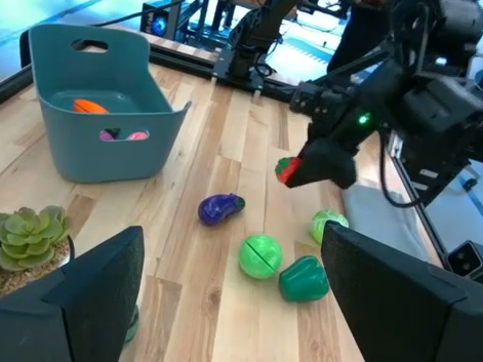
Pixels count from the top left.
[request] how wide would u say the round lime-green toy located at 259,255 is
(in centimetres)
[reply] about 4.8 centimeters
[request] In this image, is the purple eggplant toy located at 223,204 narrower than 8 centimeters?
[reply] yes
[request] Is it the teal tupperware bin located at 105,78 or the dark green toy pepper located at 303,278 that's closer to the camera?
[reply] the dark green toy pepper
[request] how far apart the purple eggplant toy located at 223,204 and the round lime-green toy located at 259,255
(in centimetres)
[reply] about 9.2 centimeters
